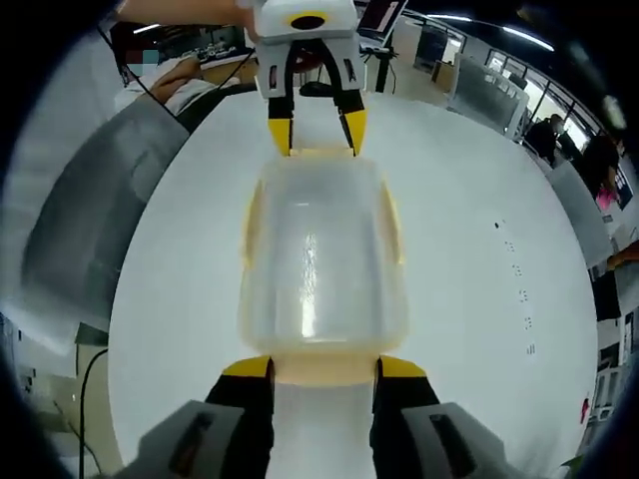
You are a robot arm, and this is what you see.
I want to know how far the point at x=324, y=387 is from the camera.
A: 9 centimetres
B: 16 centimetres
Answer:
B: 16 centimetres
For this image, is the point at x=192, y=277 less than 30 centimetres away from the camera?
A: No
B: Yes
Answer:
B: Yes
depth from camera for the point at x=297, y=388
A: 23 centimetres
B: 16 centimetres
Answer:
B: 16 centimetres
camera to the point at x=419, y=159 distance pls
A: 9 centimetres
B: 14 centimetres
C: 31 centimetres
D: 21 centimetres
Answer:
C: 31 centimetres
